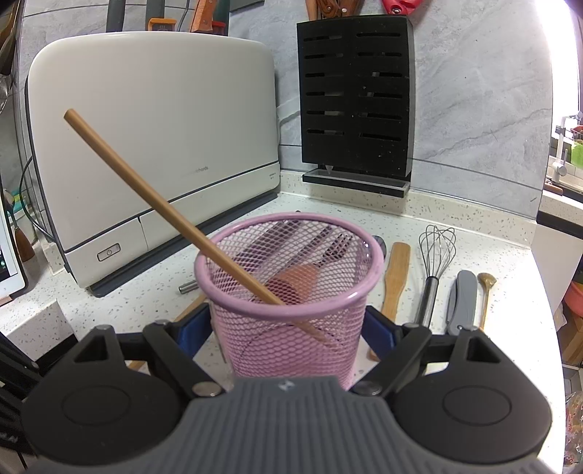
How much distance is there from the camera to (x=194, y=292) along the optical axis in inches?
9.89

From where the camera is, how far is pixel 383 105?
0.296 m

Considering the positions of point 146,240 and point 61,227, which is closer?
point 61,227

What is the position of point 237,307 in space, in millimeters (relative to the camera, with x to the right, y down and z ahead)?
(-16, 20, 85)

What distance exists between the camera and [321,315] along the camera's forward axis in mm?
84

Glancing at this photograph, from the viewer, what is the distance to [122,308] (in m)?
0.228

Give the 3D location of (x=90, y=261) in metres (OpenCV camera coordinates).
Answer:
(-0.202, 0.016, 0.227)

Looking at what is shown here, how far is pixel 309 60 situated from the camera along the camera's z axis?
315mm

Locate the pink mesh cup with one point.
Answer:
[287,291]

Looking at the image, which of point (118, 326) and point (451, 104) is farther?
point (451, 104)

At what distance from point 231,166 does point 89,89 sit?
228 mm

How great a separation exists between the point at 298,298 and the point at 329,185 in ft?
0.927

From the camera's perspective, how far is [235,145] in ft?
1.202

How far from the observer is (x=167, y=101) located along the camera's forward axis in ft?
0.830

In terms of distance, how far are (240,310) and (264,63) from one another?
412 millimetres

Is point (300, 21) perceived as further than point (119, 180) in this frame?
Yes

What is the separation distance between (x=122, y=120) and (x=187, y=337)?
0.239 meters

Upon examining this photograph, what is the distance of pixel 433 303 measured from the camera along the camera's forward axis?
0.200 metres
